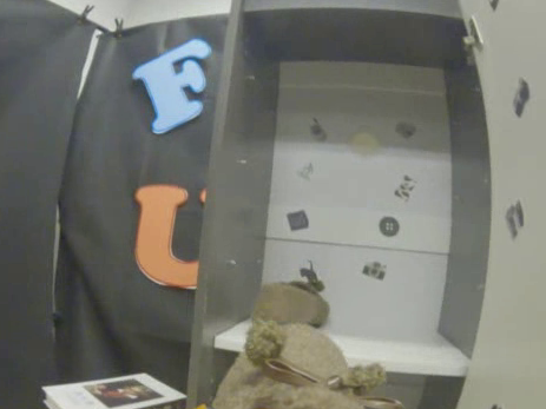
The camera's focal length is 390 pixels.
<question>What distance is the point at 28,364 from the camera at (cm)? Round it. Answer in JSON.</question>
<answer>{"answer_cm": 86}</answer>
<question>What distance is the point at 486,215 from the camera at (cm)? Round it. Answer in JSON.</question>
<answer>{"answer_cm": 46}</answer>
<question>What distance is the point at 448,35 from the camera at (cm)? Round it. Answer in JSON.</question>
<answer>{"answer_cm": 55}</answer>
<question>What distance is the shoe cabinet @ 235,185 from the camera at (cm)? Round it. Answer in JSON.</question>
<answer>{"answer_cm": 53}</answer>
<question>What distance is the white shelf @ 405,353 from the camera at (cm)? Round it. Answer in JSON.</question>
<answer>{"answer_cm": 46}</answer>
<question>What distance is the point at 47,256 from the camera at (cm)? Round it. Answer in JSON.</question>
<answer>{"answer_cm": 98}</answer>
